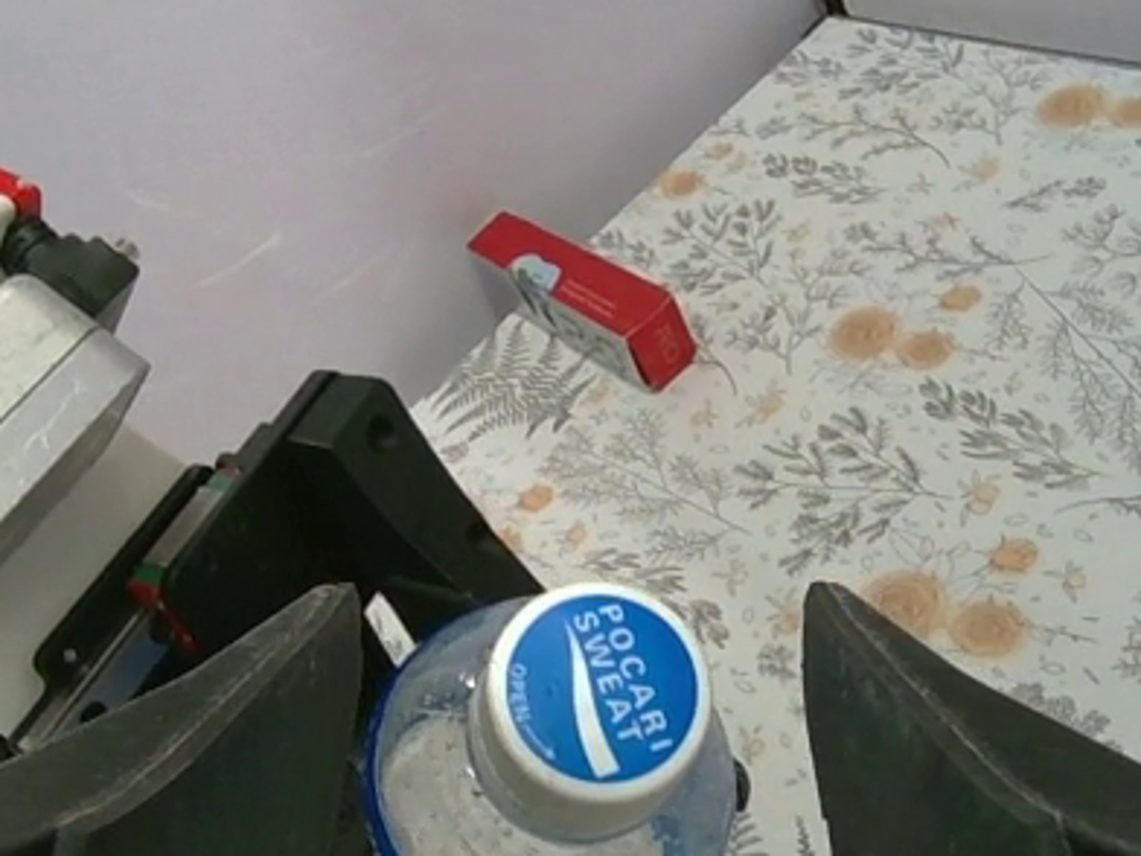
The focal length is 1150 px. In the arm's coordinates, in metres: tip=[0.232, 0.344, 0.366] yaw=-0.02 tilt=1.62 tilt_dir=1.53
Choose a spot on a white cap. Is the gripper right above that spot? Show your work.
White cap: at (592, 708)
Going straight down, the gripper lands at: (578, 614)
Offset right in the picture ≈ 0.001 m
Offset up in the picture ≈ -0.014 m
Picture right, in the arm's axes = (cos(yaw), sin(yaw)) = (cos(-0.02), sin(-0.02)) = (1.000, -0.020)
Picture up, in the arm's axes = (-sin(yaw), cos(yaw)) = (0.020, 1.000)
Move = offset right × picture right + offset up × picture up = 0.001 × (1.000, -0.020) + (-0.014) × (0.020, 1.000) = (0.001, -0.014) m
Target = tip + move = (0.232, 0.344) + (0.001, -0.014) = (0.233, 0.330) m
Length of the move = √(0.001² + (-0.014)²) = 0.014 m
Lined up (within 0.02 m)? 0.014 < 0.02, so yes
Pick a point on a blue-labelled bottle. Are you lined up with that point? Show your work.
Blue-labelled bottle: at (545, 773)
Going straight down, the gripper lands at: (578, 614)
Offset right in the picture ≈ -0.005 m
Offset up in the picture ≈ -0.021 m
Picture right, in the arm's axes = (cos(yaw), sin(yaw)) = (cos(-0.02), sin(-0.02)) = (1.000, -0.020)
Picture up, in the arm's axes = (-sin(yaw), cos(yaw)) = (0.020, 1.000)
Move = offset right × picture right + offset up × picture up = -0.005 × (1.000, -0.020) + (-0.021) × (0.020, 1.000) = (-0.005, -0.021) m
Target = tip + move = (0.232, 0.344) + (-0.005, -0.021) = (0.227, 0.323) m
Length of the move = √((-0.005)² + (-0.021)²) = 0.022 m
Lined up (within 0.02 m)? 0.022 ≥ 0.02, so no
